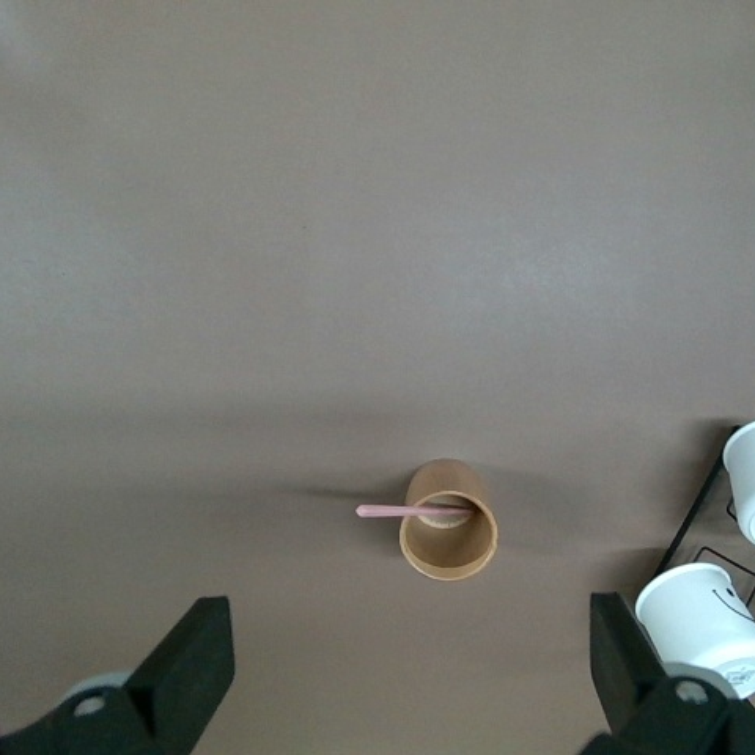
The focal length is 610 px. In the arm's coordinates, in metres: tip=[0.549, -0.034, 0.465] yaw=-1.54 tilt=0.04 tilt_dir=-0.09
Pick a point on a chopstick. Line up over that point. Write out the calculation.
Chopstick: at (406, 511)
Going straight down, the gripper lands at: (436, 402)
Gap right in the image ≈ -0.023 m
Gap up in the image ≈ -0.072 m
Image right, in the arm's axes = (cos(yaw), sin(yaw)) = (cos(-1.54), sin(-1.54)) = (0.031, -1.000)
Image up, in the arm's axes = (-sin(yaw), cos(yaw)) = (1.000, 0.031)
Move = gap right * image right + gap up * image up = -0.023 * (0.031, -1.000) + (-0.072) * (1.000, 0.031) = (-0.073, 0.021) m
New position = tip + move = (0.549, -0.034) + (-0.073, 0.021) = (0.476, -0.013) m
Length of the move = sqrt((-0.073)^2 + 0.021^2) = 0.076 m
Lined up before moving (within 0.02 m)? 0.076 >= 0.02, so no
